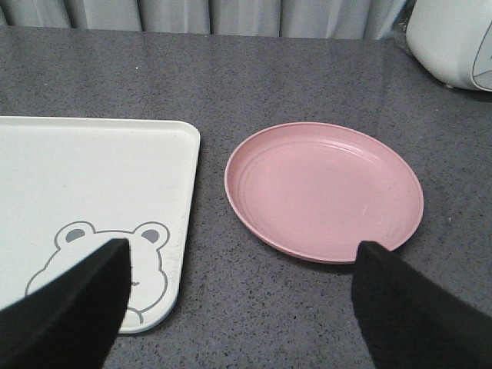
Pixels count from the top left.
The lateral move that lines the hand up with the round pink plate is 3.2 inches to the right.
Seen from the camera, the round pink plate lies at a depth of 16.3 inches.
